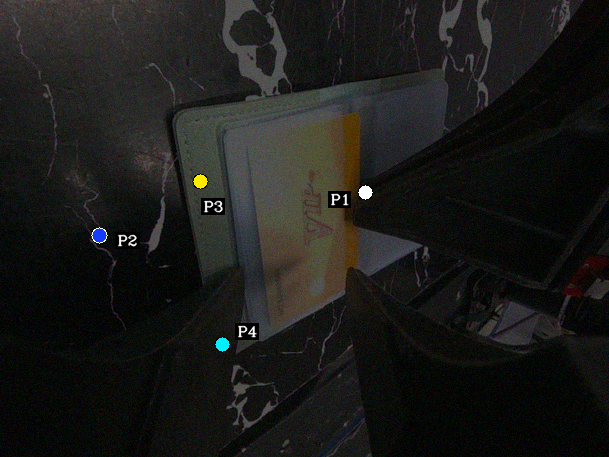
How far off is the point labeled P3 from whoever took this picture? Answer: 5.1 inches
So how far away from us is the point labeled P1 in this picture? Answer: 6.8 inches
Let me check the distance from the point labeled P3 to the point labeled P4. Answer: 2.2 inches
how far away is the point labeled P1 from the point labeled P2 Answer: 4.4 inches
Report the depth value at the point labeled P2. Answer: 4.5 inches
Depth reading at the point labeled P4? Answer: 4.3 inches
